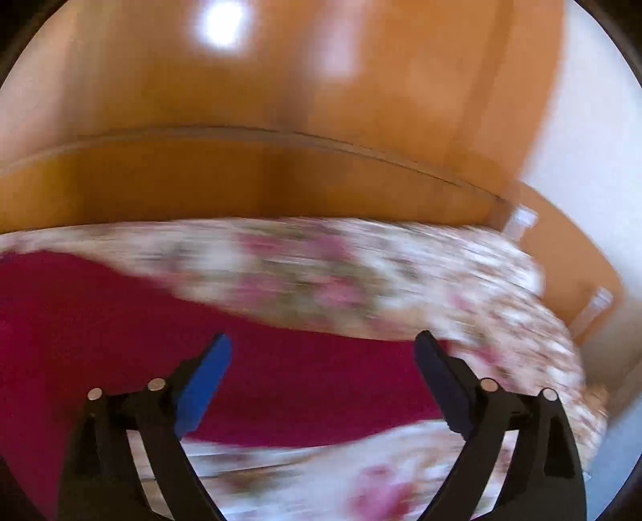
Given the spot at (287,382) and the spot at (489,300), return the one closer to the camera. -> The closer one is the spot at (287,382).
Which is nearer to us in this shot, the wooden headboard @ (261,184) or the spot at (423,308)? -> The spot at (423,308) is in front.
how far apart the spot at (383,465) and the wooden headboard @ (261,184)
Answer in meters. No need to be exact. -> Roughly 0.44 m.
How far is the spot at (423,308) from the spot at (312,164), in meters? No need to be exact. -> Looks like 0.30 m.
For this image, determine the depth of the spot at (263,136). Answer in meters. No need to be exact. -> The camera is 0.35 m from the spot at (263,136).
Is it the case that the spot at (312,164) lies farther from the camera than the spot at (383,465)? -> Yep
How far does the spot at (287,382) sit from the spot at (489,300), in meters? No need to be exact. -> About 0.37 m apart.
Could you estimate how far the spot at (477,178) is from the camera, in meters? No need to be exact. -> 0.53 m, roughly.
